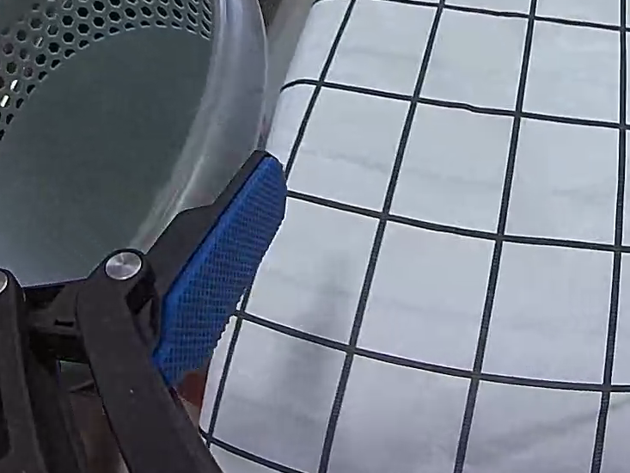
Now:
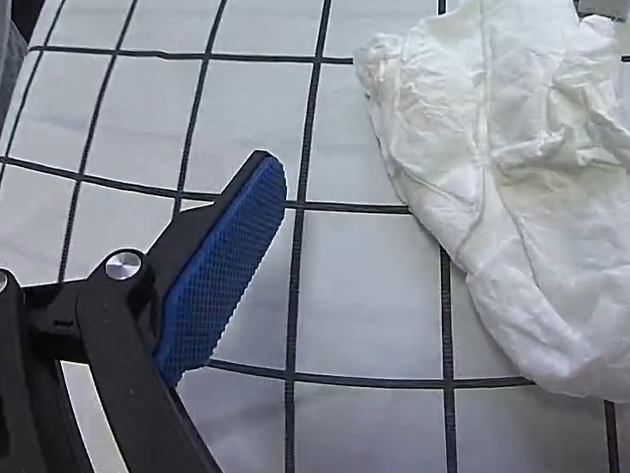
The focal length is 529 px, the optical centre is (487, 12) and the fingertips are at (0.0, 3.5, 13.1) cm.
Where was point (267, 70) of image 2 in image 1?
[576, 131]
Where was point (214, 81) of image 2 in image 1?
[526, 136]
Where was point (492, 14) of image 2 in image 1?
out of view
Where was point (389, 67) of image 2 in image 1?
out of view
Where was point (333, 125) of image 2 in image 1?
out of view
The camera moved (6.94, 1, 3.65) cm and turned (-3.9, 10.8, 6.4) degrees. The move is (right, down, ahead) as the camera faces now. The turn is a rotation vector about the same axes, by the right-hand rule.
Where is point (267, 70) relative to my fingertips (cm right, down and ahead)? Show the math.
Match in image 1: (576, 131)
Lens distortion: too large to triangulate
Depth ≈ 15.3 cm
Right of the camera ≈ -6.8 cm
Down from the camera ≈ 1.8 cm
From the fingertips = (right, down, depth) − fingertips = (-6.8, 1.8, 15.3) − (0.0, 3.5, 13.1) = (-6.8, -1.7, 2.2) cm
If I closed now, would that point be between the fingertips? no
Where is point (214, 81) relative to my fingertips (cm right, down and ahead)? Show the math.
Match in image 1: (526, 136)
Lens distortion: too large to triangulate
Depth ≈ 14.9 cm
Right of the camera ≈ -8.6 cm
Down from the camera ≈ 2.2 cm
From the fingertips = (right, down, depth) − fingertips = (-8.6, 2.2, 14.9) − (0.0, 3.5, 13.1) = (-8.6, -1.3, 1.8) cm
If I closed now, would that point be between the fingertips? no
